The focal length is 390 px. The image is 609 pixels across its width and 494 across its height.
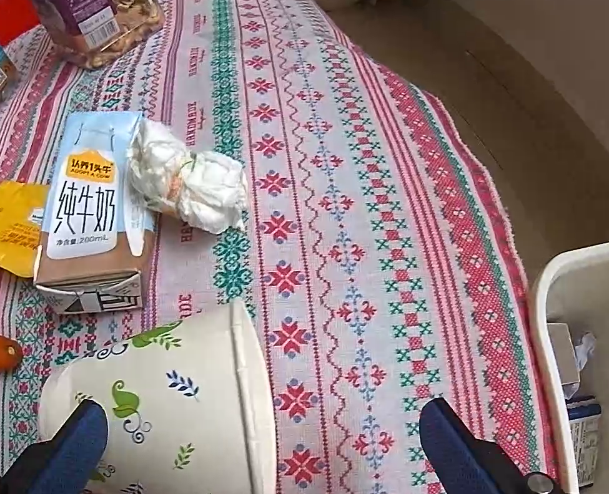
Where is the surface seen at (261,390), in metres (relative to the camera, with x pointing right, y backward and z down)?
(-0.013, -0.117, 0.046)

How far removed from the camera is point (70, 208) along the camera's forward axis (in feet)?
0.52

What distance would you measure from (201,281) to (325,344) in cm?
6.6

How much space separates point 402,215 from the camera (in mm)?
197

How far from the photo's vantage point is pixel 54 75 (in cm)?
29.2

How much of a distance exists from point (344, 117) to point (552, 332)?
0.24m

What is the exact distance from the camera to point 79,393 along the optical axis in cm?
10.9

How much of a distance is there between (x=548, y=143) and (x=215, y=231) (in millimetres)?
663

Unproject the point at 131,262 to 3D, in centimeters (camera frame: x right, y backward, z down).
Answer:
(-7.2, -15.0, 0.5)

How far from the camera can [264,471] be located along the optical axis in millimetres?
103

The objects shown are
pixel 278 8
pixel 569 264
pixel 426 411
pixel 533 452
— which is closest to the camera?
pixel 426 411

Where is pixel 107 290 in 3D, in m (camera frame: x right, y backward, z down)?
(-0.086, -0.153, 0.017)

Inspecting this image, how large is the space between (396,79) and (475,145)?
38.4cm

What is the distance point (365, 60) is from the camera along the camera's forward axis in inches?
10.44

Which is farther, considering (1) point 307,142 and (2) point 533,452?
(1) point 307,142

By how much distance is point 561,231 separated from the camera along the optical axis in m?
0.50

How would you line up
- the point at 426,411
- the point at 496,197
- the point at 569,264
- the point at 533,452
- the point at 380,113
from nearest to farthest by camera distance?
the point at 426,411
the point at 533,452
the point at 569,264
the point at 496,197
the point at 380,113

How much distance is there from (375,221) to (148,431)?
144mm

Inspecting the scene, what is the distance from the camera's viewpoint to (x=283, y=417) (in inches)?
5.90

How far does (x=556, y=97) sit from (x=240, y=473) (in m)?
0.73

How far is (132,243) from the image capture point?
158 millimetres

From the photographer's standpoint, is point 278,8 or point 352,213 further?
point 278,8

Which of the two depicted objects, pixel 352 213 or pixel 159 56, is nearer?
pixel 352 213
